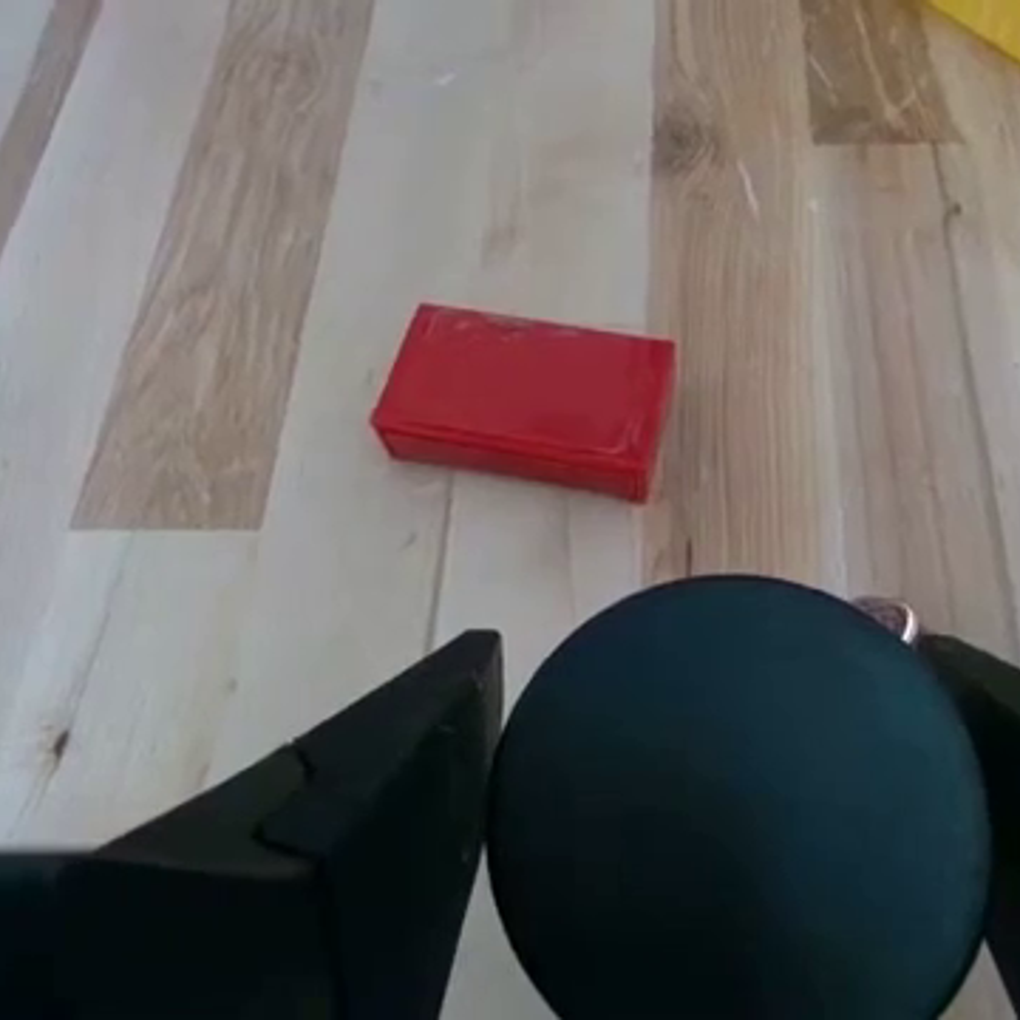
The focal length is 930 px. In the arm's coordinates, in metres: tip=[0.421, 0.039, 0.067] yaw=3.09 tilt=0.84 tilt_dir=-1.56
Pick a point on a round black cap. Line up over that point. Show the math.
Round black cap: pixel (738, 791)
Where the gripper would land: (711, 669)
Gap right in the picture ≈ 0.001 m
Gap up in the picture ≈ -0.018 m
Picture right, in the arm's axes = (cos(yaw), sin(yaw)) = (cos(3.09), sin(3.09)) = (-0.999, 0.052)
Picture up, in the arm's axes = (-sin(yaw), cos(yaw)) = (-0.052, -0.999)
Move = gap right * picture right + gap up * picture up = 0.001 * (-0.999, 0.052) + (-0.018) * (-0.052, -0.999) = (0.000, 0.018) m
Goal = tip + move = (0.421, 0.039) + (0.000, 0.018) = (0.421, 0.057) m
Distance to move = sqrt(0.000^2 + 0.018^2) = 0.018 m
Lined up already (within 0.02 m)? 0.018 < 0.02, so yes
